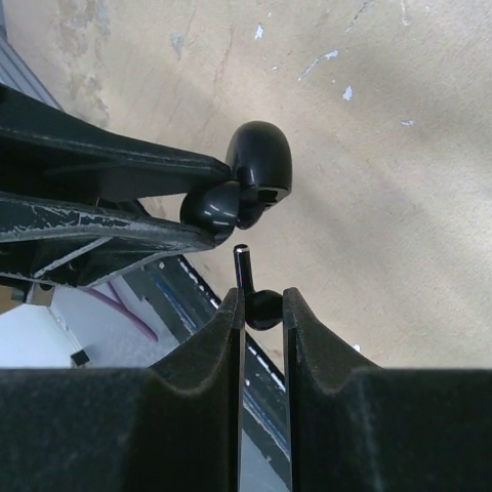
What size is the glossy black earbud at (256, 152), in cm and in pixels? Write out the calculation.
Physical span ≈ 3.3 cm
Opposite edges: (251, 122), (267, 208)
Apparent span = sqrt((267 - 251)^2 + (208 - 122)^2) = 87 px
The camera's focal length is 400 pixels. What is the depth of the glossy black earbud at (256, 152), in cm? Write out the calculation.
Distance = focal length * physical span / apparent span = 400 * 3.3 / 87 = 15.2 cm
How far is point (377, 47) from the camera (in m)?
0.19
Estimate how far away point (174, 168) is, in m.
0.14
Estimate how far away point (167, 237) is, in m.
0.14
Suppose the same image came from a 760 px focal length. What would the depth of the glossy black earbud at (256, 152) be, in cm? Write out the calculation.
Distance = focal length * physical span / apparent span = 760 * 3.3 / 87 = 28.8 cm
